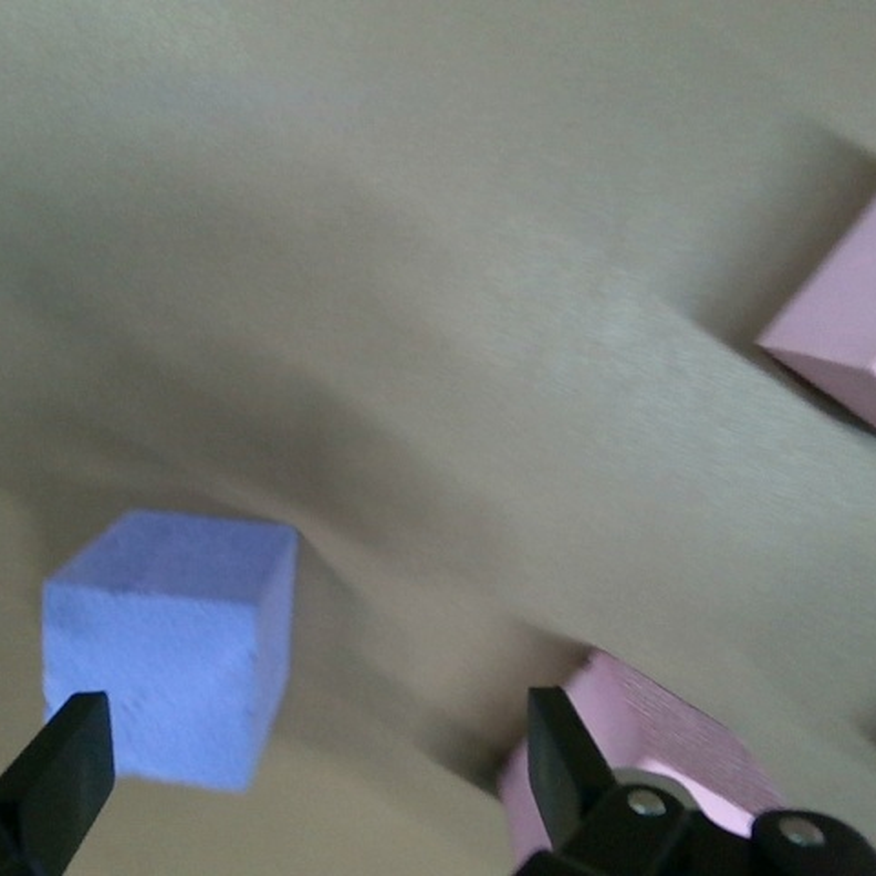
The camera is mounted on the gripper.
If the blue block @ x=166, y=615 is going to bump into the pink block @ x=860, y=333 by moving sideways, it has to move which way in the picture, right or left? Right
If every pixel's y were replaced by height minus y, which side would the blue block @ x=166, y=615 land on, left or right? Left
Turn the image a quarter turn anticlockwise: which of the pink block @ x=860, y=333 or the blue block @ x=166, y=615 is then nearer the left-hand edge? The pink block
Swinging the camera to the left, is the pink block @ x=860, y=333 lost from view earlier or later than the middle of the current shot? Earlier
